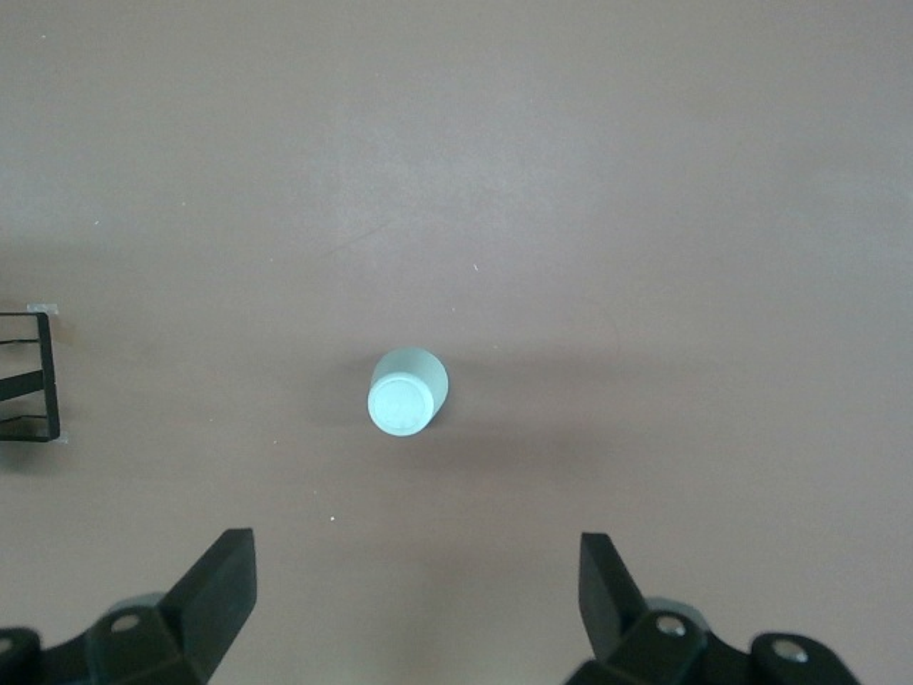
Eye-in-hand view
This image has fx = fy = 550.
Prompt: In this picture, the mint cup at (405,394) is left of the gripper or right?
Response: left

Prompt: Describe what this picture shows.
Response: A pale mint cup stands upside down between two black gripper fingers on a plain surface, with part of a black frame at the left edge.

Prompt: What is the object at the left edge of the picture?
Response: A black open-frame rack or holder

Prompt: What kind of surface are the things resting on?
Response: They are on a smooth, plain greyish-beige surface.

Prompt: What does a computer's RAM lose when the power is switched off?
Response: The data stored in it

